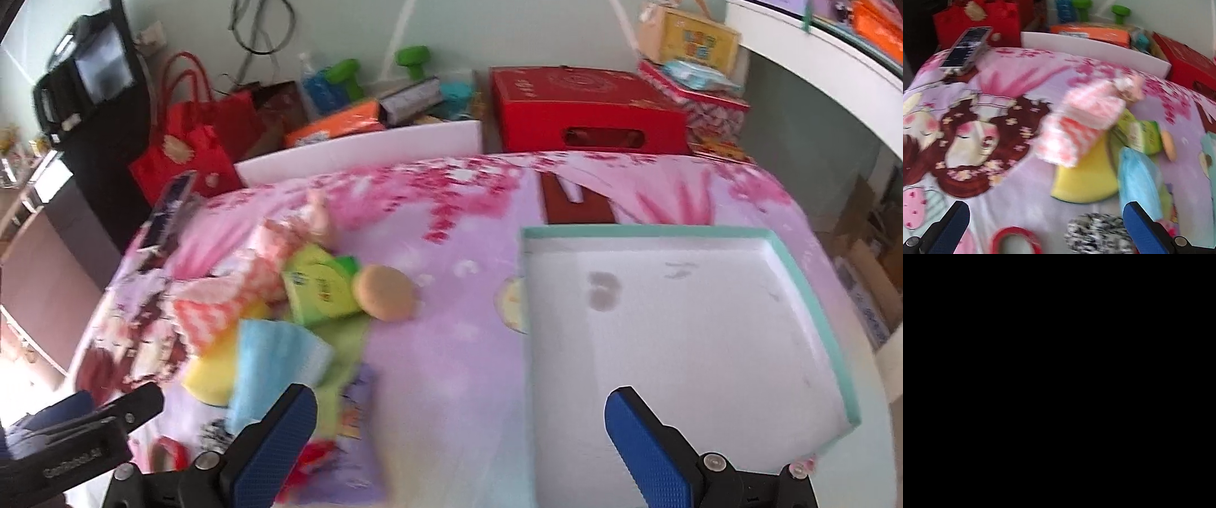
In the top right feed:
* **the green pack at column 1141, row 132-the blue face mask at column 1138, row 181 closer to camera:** blue face mask
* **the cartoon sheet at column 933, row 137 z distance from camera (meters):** 0.236
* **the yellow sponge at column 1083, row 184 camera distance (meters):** 0.185
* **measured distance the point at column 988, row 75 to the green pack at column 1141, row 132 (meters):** 0.302
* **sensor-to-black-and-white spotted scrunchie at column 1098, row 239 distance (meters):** 0.143
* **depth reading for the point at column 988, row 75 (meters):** 0.348
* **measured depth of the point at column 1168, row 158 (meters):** 0.258
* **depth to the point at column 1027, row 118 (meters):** 0.279
